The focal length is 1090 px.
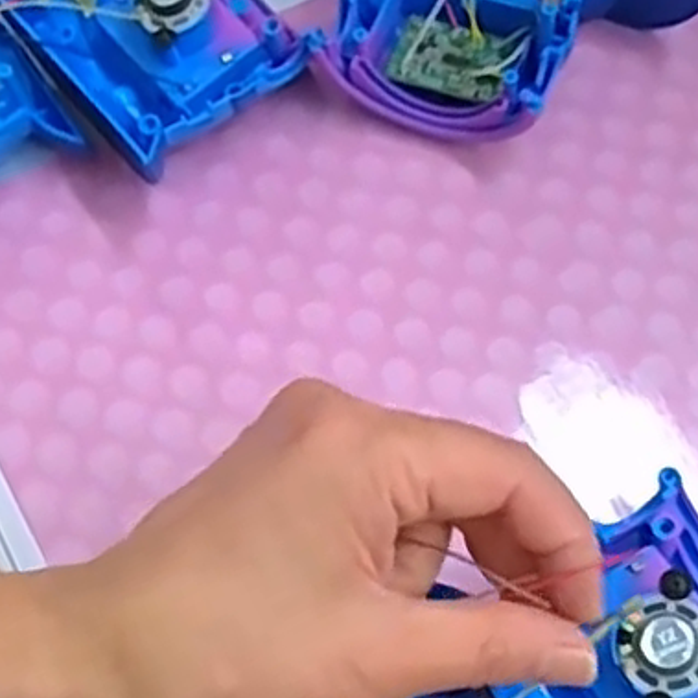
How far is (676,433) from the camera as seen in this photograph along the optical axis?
345 millimetres

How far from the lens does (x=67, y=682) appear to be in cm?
22.4

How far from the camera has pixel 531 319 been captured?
1.201 ft

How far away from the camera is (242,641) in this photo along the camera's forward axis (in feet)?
0.709

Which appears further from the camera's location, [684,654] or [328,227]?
[328,227]

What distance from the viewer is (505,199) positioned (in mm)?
389

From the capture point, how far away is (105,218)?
0.390 metres

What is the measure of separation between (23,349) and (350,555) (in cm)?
18.3

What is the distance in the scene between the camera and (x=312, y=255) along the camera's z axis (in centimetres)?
37.9

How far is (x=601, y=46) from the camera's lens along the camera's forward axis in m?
0.417

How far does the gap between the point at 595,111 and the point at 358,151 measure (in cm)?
8.9

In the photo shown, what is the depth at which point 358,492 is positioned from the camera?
0.738 feet

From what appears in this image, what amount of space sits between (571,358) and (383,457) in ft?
0.492

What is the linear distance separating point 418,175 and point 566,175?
0.173 ft

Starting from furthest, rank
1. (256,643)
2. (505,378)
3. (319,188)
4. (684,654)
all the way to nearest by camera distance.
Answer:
(319,188) → (505,378) → (684,654) → (256,643)

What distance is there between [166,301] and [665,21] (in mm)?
209

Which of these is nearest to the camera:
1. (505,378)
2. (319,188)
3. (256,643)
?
(256,643)

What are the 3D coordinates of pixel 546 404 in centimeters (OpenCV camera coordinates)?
(6.4, 1.8, 35.1)

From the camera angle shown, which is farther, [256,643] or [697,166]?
[697,166]

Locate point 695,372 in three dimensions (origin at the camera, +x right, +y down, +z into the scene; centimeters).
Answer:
(11.4, 0.8, 35.5)

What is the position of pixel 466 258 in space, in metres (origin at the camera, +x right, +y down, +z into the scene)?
(0.041, -0.031, 0.377)

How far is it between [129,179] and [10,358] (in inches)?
3.07
